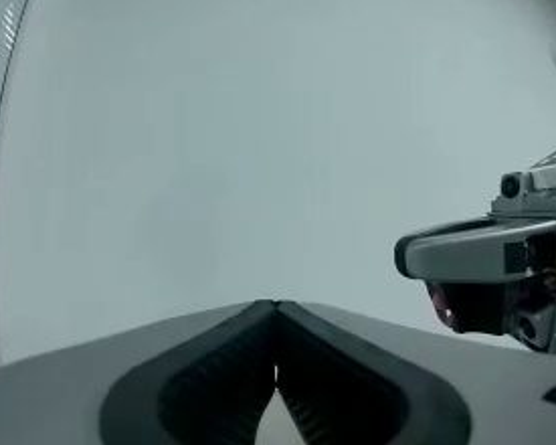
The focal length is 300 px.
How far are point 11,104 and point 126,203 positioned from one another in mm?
451

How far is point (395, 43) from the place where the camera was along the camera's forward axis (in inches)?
44.36

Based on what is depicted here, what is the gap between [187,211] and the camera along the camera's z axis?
952mm

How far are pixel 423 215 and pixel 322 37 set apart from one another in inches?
31.96

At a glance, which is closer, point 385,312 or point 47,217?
point 47,217

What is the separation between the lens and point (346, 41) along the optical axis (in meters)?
1.080

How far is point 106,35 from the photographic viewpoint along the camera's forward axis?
89.8 cm

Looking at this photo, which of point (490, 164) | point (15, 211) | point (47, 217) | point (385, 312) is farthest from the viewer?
point (490, 164)

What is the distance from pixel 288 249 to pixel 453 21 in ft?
4.607

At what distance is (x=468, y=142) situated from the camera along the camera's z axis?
1.181m

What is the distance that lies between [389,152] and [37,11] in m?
1.324

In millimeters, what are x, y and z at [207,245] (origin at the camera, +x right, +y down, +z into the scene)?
(-222, 77, 963)

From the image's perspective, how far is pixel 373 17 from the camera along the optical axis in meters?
1.111

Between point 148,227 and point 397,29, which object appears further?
point 397,29

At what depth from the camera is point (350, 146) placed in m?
1.069

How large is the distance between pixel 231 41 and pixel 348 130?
55.7 cm

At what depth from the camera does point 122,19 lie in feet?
2.990

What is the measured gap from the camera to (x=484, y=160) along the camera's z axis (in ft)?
3.921

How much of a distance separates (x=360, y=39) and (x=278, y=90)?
45.5 cm

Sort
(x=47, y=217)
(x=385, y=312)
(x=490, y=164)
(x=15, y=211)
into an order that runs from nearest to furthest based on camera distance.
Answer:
1. (x=15, y=211)
2. (x=47, y=217)
3. (x=385, y=312)
4. (x=490, y=164)

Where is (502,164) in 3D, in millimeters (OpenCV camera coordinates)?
(1043, -225, 1219)

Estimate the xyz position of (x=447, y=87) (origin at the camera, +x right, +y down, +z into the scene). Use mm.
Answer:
(771, -573, 1171)

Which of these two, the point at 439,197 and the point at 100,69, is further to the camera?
the point at 439,197
